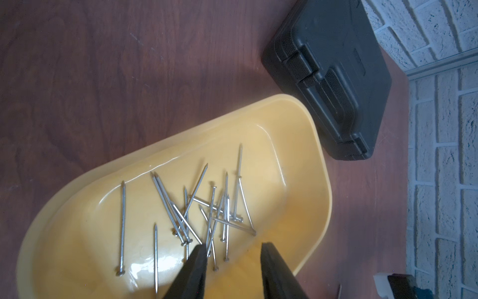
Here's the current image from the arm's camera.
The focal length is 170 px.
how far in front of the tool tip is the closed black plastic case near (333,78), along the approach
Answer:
18.3 centimetres.
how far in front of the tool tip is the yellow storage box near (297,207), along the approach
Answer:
10.9 centimetres.
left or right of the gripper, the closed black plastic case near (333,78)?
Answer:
Right.
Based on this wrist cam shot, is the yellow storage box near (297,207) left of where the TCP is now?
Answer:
No.
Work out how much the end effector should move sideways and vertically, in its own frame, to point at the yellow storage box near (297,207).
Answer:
Right by 8.4 centimetres; down by 7.3 centimetres.
